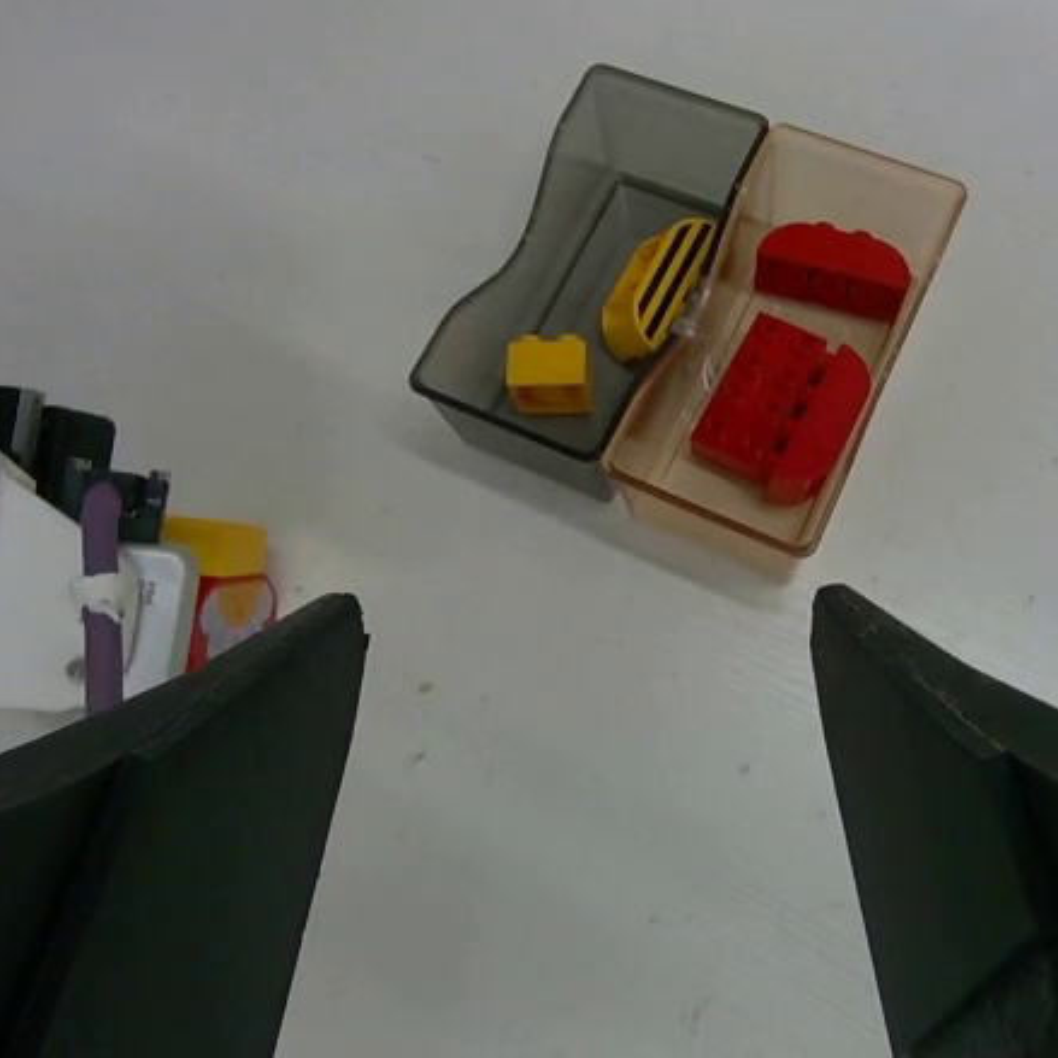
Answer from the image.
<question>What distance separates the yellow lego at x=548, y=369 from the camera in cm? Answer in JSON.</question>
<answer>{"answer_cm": 38.0}</answer>
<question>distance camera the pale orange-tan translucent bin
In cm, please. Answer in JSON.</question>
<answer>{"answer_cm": 38.4}</answer>
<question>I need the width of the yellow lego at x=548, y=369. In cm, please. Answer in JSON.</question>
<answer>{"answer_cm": 3.3}</answer>
